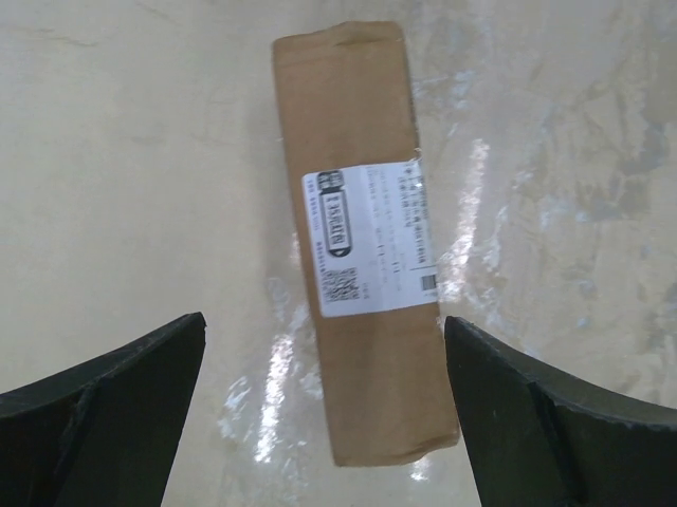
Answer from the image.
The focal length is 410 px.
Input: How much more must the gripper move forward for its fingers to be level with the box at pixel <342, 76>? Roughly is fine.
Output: approximately 0.13 m
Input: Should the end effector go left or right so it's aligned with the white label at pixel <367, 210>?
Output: right
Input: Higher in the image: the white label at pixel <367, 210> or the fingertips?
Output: the white label at pixel <367, 210>
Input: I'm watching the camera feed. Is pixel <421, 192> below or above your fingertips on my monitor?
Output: above
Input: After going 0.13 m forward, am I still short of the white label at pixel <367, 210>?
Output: nope
